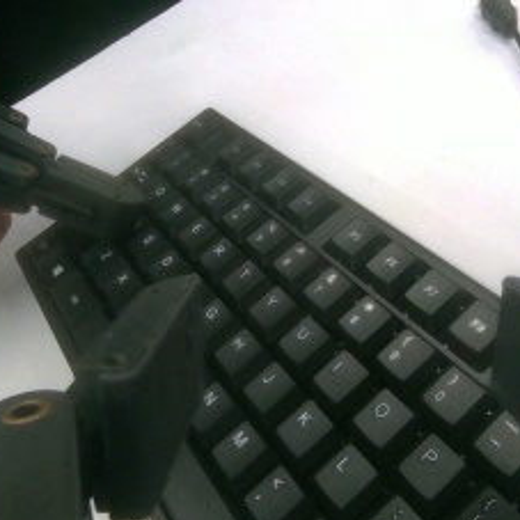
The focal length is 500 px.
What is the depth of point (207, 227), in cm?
21.3
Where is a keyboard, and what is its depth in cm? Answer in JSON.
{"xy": [356, 450], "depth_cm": 14.3}
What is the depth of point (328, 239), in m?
0.195
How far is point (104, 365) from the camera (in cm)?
6.8
